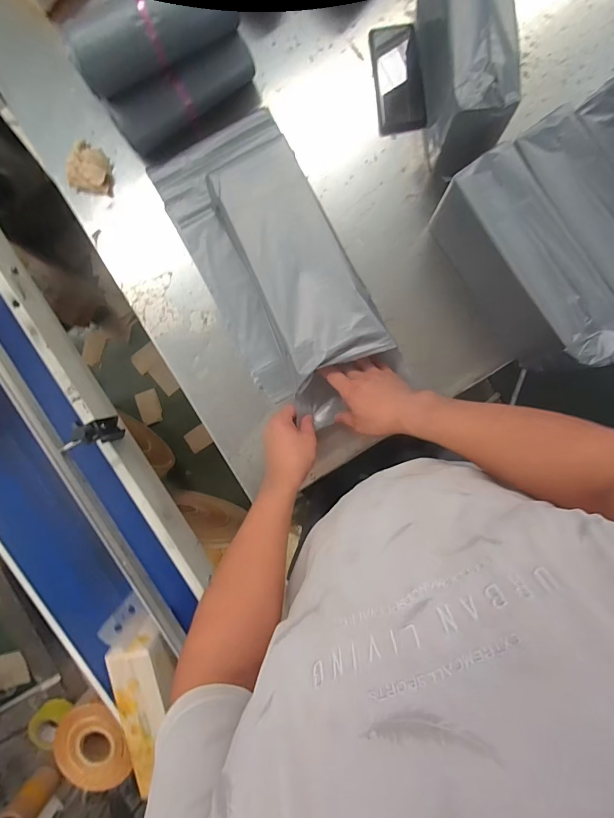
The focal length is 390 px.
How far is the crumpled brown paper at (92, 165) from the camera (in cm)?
67.2
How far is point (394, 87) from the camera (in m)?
0.651
